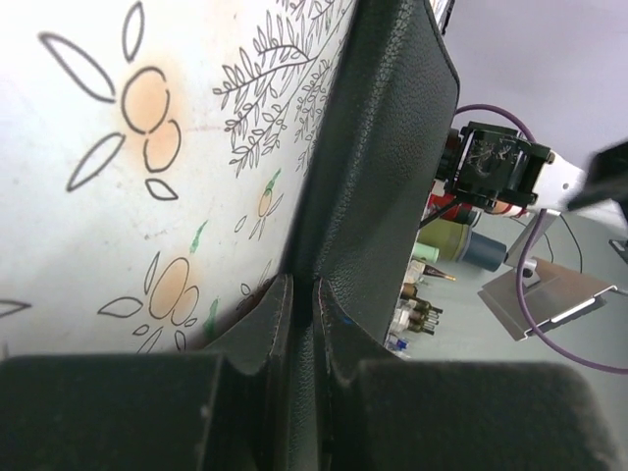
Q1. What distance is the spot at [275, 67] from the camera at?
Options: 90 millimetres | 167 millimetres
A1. 90 millimetres

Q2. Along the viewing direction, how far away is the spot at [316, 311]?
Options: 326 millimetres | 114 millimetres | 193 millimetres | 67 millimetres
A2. 114 millimetres

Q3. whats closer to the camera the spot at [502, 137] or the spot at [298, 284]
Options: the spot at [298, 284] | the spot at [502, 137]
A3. the spot at [298, 284]

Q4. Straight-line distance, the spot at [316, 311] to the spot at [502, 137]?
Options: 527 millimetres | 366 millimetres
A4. 366 millimetres

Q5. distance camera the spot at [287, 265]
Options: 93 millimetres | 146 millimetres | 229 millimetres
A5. 146 millimetres

